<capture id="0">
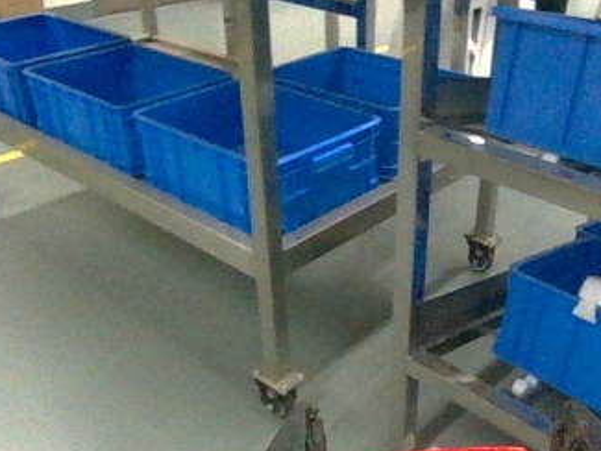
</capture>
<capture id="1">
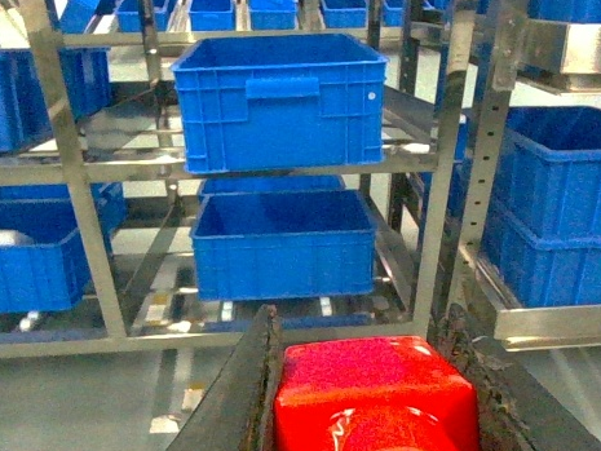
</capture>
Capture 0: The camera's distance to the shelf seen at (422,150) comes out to 1.08 meters.
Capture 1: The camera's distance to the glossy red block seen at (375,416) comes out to 0.07 meters.
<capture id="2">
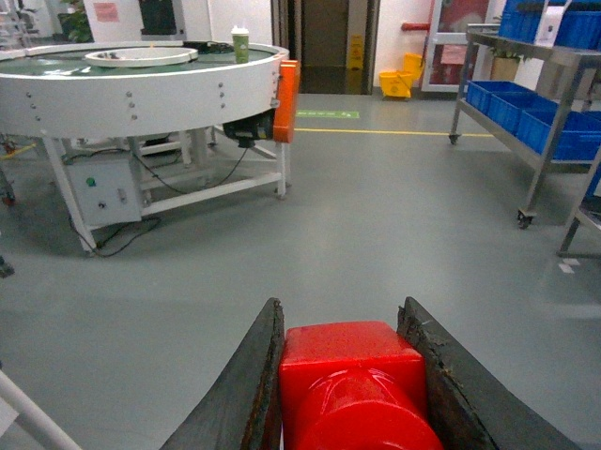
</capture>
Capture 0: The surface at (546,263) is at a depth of 1.29 meters.
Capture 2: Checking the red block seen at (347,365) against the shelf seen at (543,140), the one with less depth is the red block.
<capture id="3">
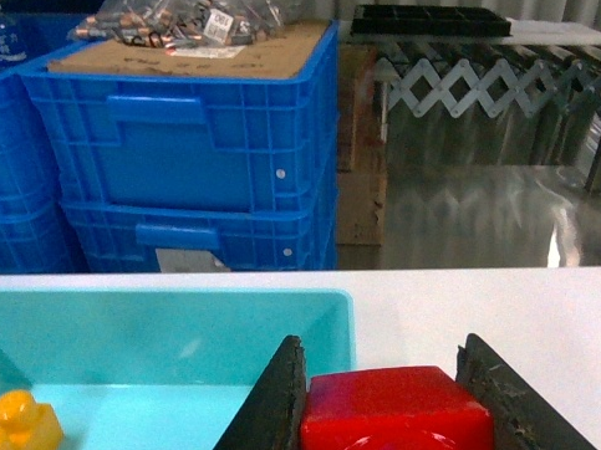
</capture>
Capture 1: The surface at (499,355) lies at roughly 0.08 meters from the camera.
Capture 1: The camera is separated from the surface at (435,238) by 1.02 meters.
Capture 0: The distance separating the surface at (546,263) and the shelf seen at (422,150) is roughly 0.37 meters.
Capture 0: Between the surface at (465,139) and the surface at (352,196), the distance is 0.50 meters.
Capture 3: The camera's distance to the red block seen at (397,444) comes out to 0.07 meters.
